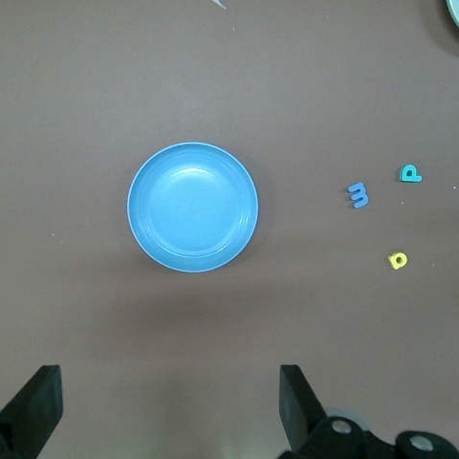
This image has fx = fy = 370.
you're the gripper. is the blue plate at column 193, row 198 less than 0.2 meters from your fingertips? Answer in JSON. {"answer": false}
